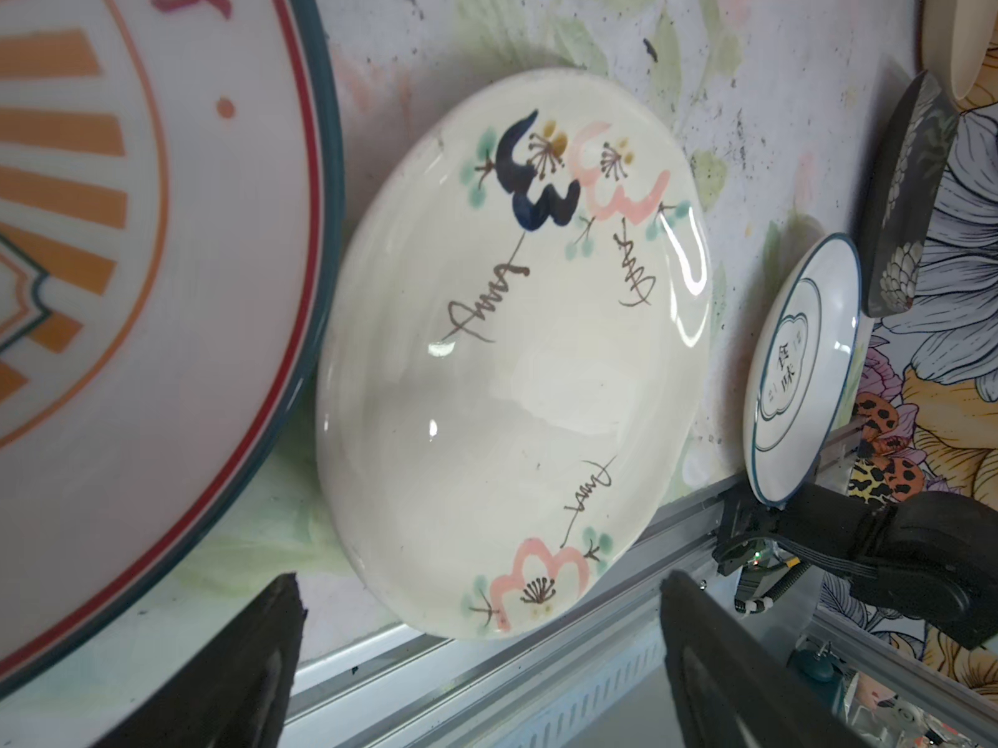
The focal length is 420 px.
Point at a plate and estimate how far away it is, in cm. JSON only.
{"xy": [513, 359], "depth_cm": 17.1}
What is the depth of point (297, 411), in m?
0.124
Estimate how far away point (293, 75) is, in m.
0.090
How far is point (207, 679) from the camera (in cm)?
6.4
